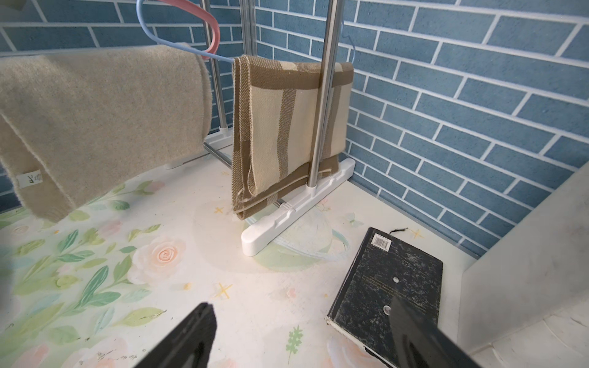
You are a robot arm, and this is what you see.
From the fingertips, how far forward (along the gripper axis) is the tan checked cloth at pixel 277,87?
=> 27.7 cm
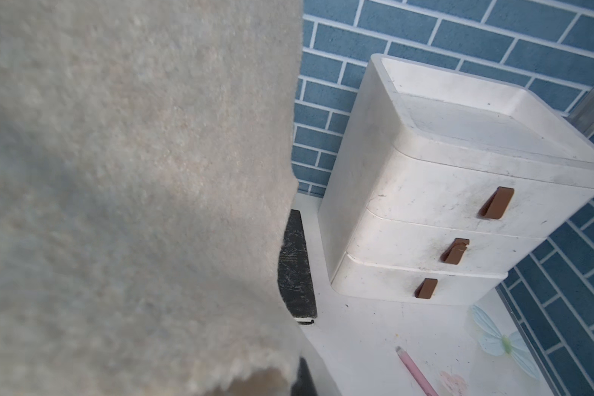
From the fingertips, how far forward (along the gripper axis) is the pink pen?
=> 15.4 cm
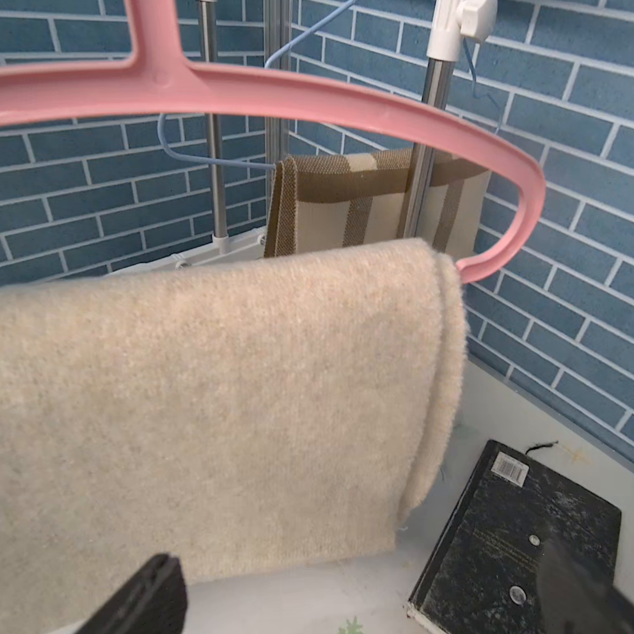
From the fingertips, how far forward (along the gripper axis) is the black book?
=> 17.7 cm
